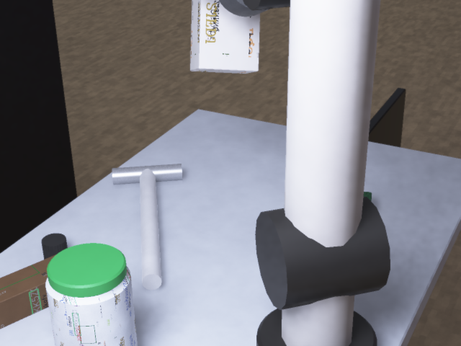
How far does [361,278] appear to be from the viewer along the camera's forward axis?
761 mm

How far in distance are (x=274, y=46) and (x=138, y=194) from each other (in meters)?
3.24

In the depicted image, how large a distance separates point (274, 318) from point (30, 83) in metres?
0.89

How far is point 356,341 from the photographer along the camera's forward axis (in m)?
0.83

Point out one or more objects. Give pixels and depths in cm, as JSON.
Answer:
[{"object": "cap", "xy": [53, 244], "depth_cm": 102.4}]

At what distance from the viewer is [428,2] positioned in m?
5.07

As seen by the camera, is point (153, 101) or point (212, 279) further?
point (153, 101)

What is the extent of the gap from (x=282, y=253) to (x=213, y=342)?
8.01 inches

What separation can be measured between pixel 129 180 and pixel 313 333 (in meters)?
0.51

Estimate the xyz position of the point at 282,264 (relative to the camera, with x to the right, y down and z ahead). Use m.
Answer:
(0.050, 0.088, 0.741)

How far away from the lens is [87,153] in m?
3.15

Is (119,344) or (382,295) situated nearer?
(119,344)

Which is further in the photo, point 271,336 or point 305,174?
point 271,336

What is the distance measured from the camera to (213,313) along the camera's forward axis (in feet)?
3.07

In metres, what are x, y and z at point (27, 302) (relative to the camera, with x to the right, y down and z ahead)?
(-0.245, 0.156, 0.928)

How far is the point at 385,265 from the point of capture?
2.498ft

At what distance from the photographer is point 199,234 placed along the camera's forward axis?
1.09 meters

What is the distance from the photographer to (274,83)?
381.4 centimetres
